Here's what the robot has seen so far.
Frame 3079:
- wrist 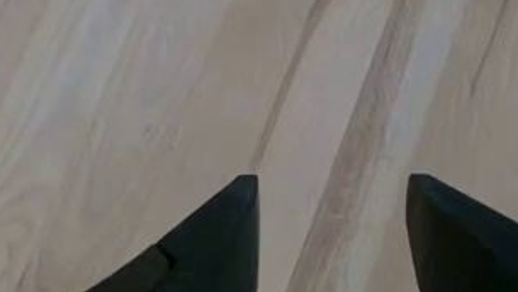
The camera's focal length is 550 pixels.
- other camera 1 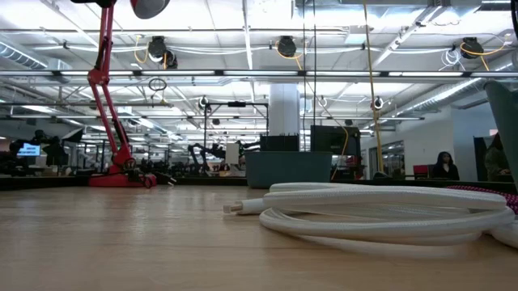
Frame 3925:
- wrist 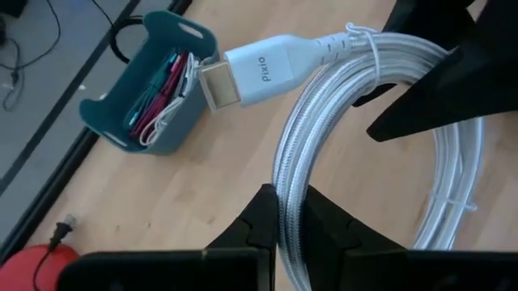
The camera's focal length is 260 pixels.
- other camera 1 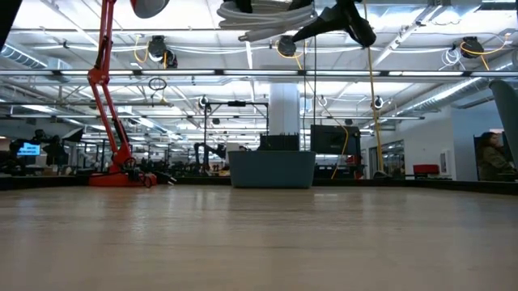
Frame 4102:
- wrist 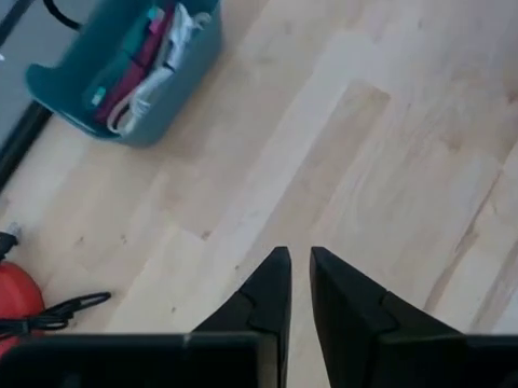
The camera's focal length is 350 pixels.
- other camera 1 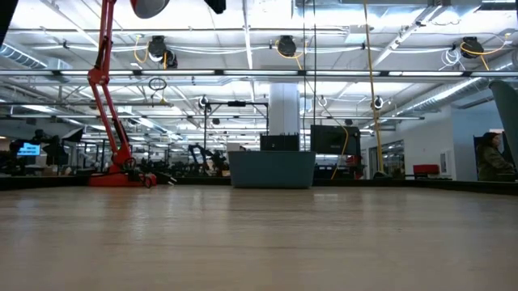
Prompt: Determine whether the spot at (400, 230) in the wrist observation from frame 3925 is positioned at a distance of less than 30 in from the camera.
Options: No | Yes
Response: Yes

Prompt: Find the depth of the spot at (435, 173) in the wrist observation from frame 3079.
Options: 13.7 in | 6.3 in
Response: 13.7 in

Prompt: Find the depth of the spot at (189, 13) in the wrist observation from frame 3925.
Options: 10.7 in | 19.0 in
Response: 19.0 in

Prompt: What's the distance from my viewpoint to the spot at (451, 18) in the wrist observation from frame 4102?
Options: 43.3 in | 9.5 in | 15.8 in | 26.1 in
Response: 15.8 in

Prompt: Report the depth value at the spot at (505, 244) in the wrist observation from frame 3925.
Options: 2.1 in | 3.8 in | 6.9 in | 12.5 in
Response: 12.5 in

